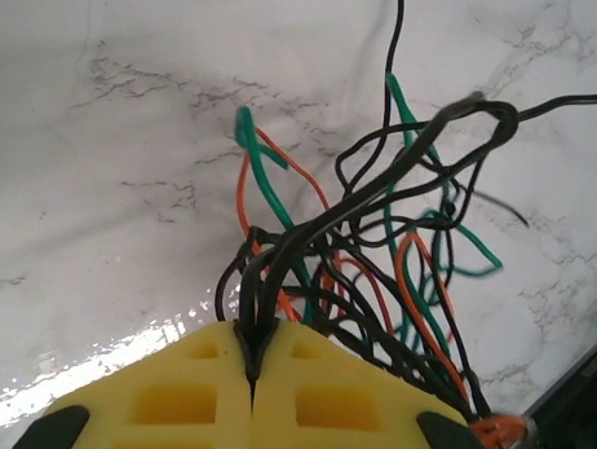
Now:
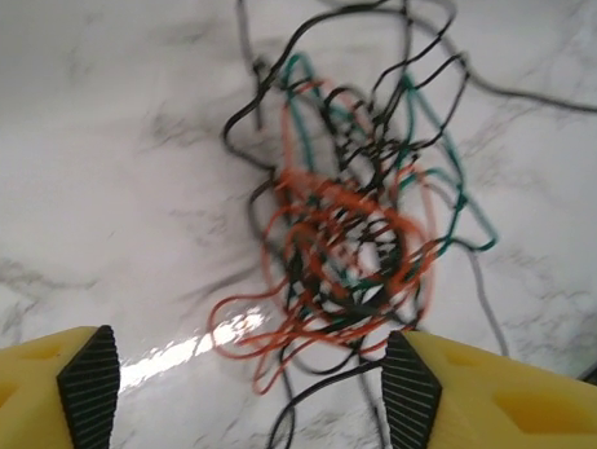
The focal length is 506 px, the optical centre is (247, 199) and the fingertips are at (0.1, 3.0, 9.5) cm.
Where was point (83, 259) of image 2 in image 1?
[5, 249]
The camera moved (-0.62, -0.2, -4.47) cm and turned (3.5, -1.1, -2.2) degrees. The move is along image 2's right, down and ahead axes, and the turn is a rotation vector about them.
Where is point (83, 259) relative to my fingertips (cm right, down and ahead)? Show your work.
Same point in image 1: (5, 249)
Lens distortion: small
With the camera's turn undone = (5, 249) rotated by (-3.5, 1.1, 2.2) degrees = (13, 271)
Shift in x = 13 - 83 = -70 px
Pixels from centre = 13 - 247 = -234 px
Depth = (focal length * move right - pixels from centre * move ahead) / shift = (506 * (-0.62) - (-234) * (-4.47)) / (-70) = (-313.72 - 1045.98) / (-70) = -1359.7 / (-70) = 19.4 cm
Right of the camera = (x - centre x) * depth / focal length = (83 - 247) * 19.4 / 506 = -6.3 cm
Down from the camera = (y - centre y) * depth / focal length = (259 - 199) * 19.4 / 506 = 2.3 cm
From the fingertips = (right, down, depth) - fingertips = (-6.3, 2.3, 19.4) - (0.1, 3.0, 9.5) = (-6.4, -0.7, 9.9) cm
Between the fingers? no
